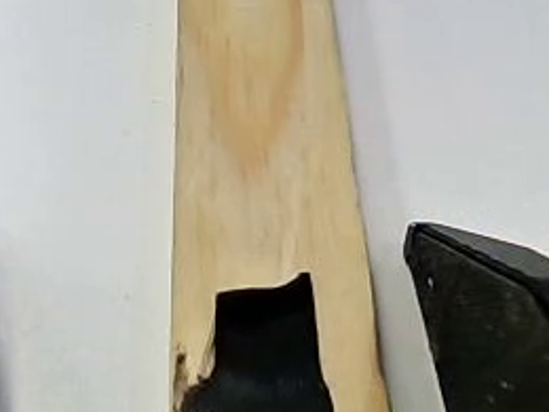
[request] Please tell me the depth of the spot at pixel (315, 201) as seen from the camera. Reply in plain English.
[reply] Measured from the camera, the spot at pixel (315, 201) is 9.2 cm away.
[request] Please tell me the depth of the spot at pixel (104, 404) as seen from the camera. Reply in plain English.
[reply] Measured from the camera, the spot at pixel (104, 404) is 9.2 cm away.
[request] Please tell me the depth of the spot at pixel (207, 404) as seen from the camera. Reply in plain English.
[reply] Measured from the camera, the spot at pixel (207, 404) is 8.3 cm away.
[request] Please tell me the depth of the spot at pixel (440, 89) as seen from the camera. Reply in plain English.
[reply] Measured from the camera, the spot at pixel (440, 89) is 12.6 cm away.
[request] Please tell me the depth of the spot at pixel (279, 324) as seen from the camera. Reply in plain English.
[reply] Measured from the camera, the spot at pixel (279, 324) is 8.3 cm away.
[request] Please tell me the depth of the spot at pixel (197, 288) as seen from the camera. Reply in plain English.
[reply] Measured from the camera, the spot at pixel (197, 288) is 8.4 cm away.
